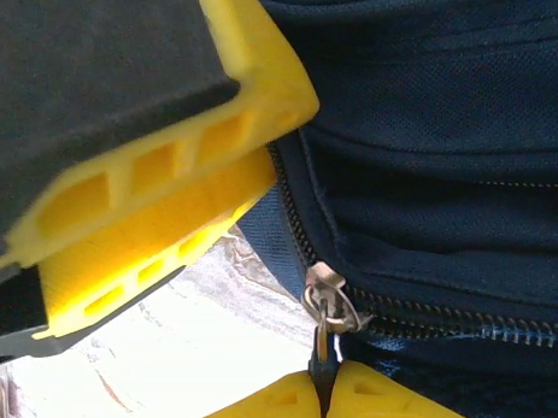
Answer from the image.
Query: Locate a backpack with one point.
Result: <509, 109>
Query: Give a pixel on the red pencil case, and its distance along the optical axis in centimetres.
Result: I can't tell, because I don't see any red pencil case.
